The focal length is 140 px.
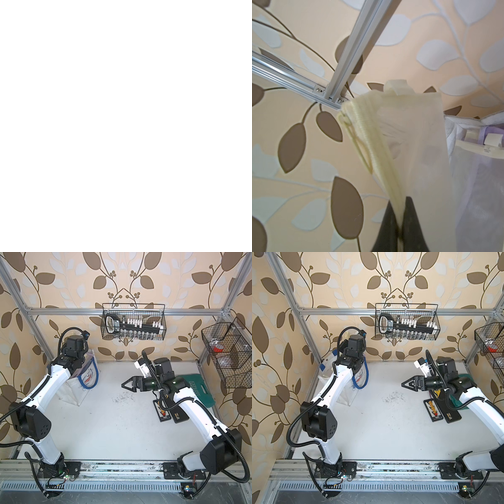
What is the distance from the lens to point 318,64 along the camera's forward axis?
0.37 metres

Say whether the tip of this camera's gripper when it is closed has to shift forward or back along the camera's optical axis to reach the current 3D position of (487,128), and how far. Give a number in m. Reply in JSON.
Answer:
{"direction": "forward", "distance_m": 0.082}

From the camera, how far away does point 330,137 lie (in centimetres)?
43.0

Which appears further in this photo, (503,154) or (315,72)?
(315,72)

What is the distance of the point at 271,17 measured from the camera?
30.1 centimetres

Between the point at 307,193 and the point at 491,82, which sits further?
the point at 307,193

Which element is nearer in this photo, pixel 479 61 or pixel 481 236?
pixel 481 236

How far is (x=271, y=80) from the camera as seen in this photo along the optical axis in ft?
1.33

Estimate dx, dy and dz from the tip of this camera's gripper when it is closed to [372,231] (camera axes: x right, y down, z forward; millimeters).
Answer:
(-29, 221, 299)

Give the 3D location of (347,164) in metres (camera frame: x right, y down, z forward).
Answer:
(-0.082, 0.103, 0.425)

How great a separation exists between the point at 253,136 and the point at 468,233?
1.454ft

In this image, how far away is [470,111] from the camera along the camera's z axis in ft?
1.24

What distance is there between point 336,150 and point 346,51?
0.821 feet

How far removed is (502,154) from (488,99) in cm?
25.0

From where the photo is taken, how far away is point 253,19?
31.5 cm

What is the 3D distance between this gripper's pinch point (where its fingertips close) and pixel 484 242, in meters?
0.15

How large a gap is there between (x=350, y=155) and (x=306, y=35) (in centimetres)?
29.0

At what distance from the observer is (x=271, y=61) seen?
39.4 cm

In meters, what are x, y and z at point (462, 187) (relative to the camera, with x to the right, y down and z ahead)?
(0.134, 0.091, 0.203)

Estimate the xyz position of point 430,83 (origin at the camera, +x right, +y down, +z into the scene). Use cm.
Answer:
(13.1, -9.7, 33.0)

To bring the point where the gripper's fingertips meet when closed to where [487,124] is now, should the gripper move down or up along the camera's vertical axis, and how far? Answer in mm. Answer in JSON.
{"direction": "up", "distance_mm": 52}

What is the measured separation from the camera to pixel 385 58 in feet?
1.00

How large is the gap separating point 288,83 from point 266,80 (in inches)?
1.87

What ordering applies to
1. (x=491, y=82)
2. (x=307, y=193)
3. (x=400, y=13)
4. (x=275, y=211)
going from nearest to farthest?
(x=400, y=13) → (x=491, y=82) → (x=275, y=211) → (x=307, y=193)

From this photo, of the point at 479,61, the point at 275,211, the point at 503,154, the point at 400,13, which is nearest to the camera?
the point at 503,154

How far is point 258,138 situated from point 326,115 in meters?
0.15

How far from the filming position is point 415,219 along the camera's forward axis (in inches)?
2.80
